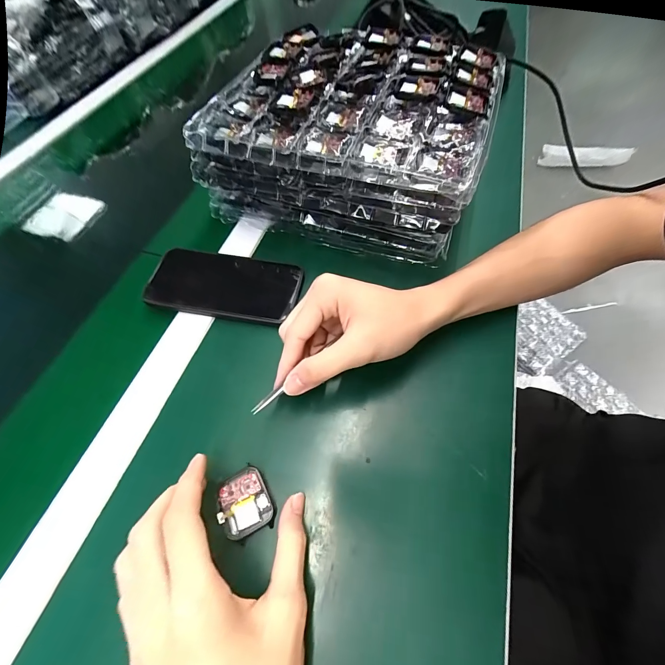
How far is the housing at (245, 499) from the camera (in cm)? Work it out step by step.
Opposite edges: (216, 519), (268, 490)
Physical size ≈ 4.5 cm
Apparent size = √((268 - 216)² + (519 - 490)²) = 60 px
Focal length ≈ 320 px
Distance from the camera = focal length · physical size / apparent size = 320 · 4.5 / 60 = 24.0 cm
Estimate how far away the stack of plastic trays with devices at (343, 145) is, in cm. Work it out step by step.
Opposite edges: (182, 131), (493, 131)
Physical size ≈ 37.0 cm
Apparent size = 493 - 182 = 311 px
Distance from the camera = focal length · physical size / apparent size = 320 · 37.0 / 311 = 38.1 cm
